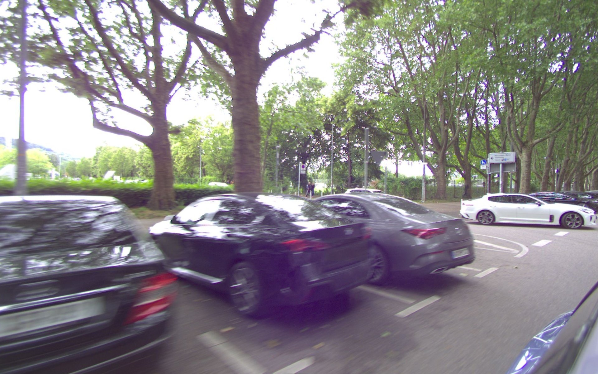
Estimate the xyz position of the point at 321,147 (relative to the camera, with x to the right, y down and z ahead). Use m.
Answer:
(3.23, -4.16, 37.14)

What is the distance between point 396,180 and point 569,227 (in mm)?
17567

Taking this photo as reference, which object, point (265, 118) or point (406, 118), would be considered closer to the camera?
point (265, 118)

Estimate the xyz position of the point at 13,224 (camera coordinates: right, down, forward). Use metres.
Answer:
(-1.95, 0.27, 2.14)

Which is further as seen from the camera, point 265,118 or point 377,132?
point 377,132

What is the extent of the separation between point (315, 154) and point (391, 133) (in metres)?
9.50

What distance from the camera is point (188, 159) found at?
6425 centimetres

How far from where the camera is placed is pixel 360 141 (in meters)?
33.2

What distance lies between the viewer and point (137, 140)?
13.4m

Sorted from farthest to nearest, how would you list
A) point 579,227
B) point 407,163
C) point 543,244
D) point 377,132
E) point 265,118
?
point 407,163 > point 377,132 > point 265,118 > point 579,227 > point 543,244

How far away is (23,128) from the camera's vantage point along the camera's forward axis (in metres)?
9.92

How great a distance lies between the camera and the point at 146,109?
16.4 meters

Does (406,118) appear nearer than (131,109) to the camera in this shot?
No

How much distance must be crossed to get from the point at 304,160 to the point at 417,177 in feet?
46.5

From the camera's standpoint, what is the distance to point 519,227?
1214 centimetres

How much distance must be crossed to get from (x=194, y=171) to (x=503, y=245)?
61.0 metres

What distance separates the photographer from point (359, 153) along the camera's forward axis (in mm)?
36751

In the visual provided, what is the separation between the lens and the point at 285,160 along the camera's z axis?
3265cm

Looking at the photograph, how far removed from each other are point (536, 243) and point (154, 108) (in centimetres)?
1427

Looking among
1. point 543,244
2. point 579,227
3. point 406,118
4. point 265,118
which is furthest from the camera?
point 406,118

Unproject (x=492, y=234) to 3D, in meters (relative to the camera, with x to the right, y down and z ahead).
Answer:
(6.39, 1.60, 10.02)

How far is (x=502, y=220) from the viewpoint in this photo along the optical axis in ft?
48.7

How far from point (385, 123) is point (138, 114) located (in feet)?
106
